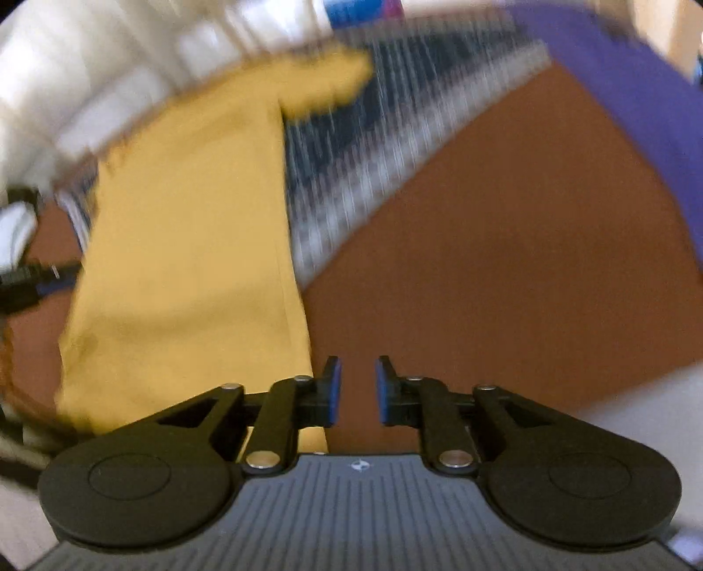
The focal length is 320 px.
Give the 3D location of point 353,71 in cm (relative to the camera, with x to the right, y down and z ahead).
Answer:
(-0.3, -26.8, 35.2)

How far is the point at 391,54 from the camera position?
0.37 meters

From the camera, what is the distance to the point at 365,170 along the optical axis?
0.932 ft

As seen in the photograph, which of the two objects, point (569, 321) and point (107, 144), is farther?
point (107, 144)

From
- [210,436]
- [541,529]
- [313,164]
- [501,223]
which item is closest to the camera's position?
[541,529]

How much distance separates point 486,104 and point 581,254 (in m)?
0.19

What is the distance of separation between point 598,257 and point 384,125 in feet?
0.77

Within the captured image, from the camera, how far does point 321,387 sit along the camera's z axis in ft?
0.32

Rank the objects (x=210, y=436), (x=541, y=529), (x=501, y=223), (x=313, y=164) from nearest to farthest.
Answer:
(x=541, y=529), (x=210, y=436), (x=501, y=223), (x=313, y=164)

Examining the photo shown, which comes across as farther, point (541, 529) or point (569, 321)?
point (569, 321)

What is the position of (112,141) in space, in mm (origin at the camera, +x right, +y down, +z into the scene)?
(-613, -360, 598)

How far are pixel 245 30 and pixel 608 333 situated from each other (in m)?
0.75

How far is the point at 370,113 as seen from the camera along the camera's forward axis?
32.0cm

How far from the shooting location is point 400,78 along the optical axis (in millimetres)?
338

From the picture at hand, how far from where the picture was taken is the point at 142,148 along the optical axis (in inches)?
17.87

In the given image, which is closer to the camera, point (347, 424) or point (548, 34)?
point (347, 424)

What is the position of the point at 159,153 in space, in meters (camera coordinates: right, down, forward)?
(-0.312, -0.208, 0.422)

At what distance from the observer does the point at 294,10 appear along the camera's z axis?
1.561ft

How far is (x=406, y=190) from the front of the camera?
0.26 m

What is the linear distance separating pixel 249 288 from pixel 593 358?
0.27 meters

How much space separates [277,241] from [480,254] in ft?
0.54

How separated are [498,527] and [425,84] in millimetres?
395

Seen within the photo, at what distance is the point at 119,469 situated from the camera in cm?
4.2
